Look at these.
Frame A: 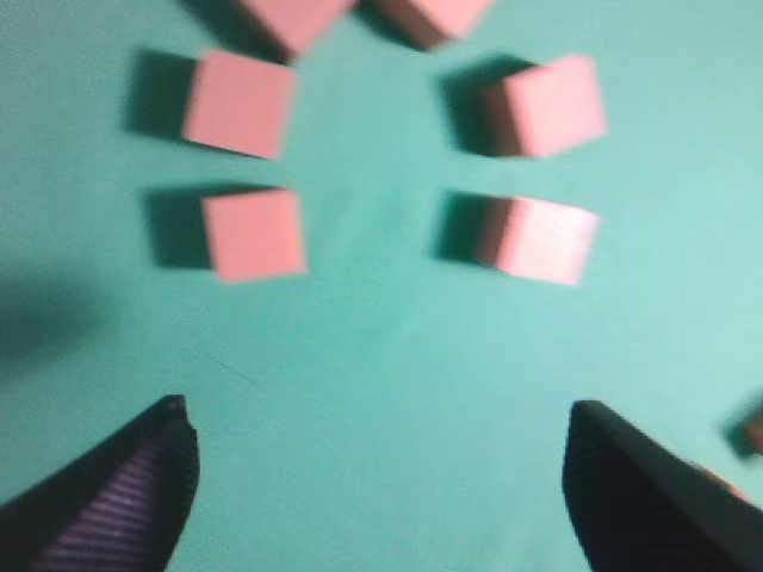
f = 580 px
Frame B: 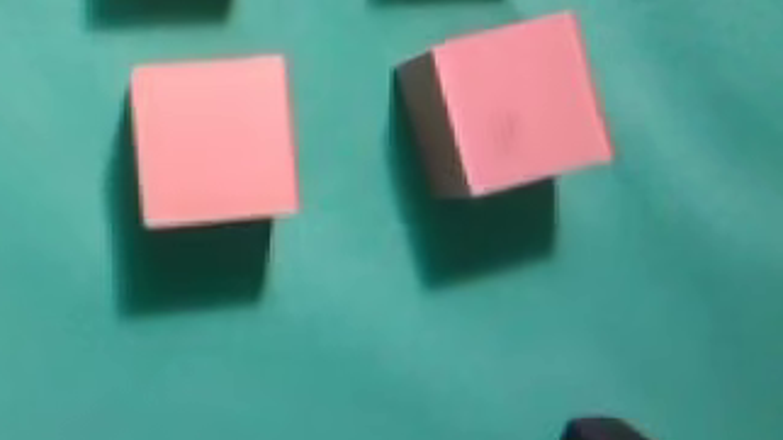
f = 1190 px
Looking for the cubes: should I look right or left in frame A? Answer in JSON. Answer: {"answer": "left"}
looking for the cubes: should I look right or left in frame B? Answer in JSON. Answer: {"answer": "left"}
